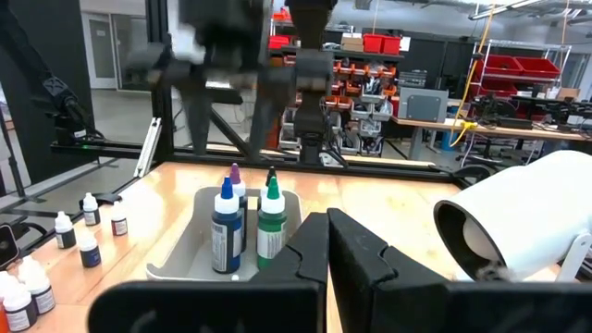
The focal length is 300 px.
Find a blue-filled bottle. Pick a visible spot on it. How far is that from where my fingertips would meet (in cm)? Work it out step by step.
Where the fingertips would meet: pixel (326, 218), depth ~ 10.9 cm
Blue-filled bottle: pixel (227, 215), depth ~ 33.8 cm
Forward = object depth - fingertip depth = 33.8 - 10.9 = 22.9 cm
Right of the fingertips ~ -9.0 cm
Down from the fingertips ~ 3.6 cm
Total distance = sqrt(forward**2 + right**2 + down**2) = sqrt(22.9**2 + (-9.0)**2 + 3.6**2) = 24.9 cm
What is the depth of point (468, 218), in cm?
34.1
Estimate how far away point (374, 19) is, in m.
3.994
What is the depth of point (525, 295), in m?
0.036
